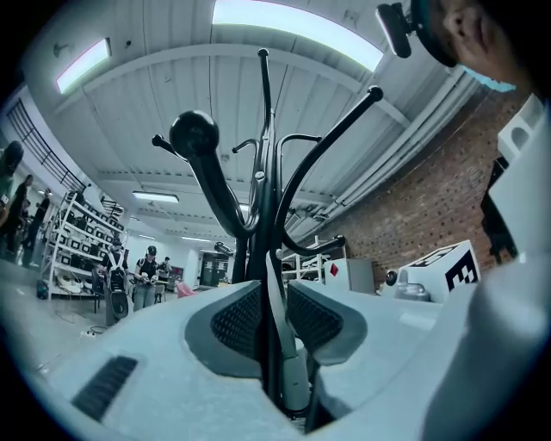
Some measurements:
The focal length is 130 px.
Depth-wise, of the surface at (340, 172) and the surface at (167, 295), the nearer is the surface at (340, 172).
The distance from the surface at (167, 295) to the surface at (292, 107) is 7.00 m.
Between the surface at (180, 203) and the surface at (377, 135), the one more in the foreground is the surface at (377, 135).
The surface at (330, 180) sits 2.29 m from the camera.
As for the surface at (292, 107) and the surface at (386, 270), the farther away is the surface at (386, 270).
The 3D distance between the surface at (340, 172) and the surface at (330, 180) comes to 0.25 m.
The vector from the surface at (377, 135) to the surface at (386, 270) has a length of 1.92 m.
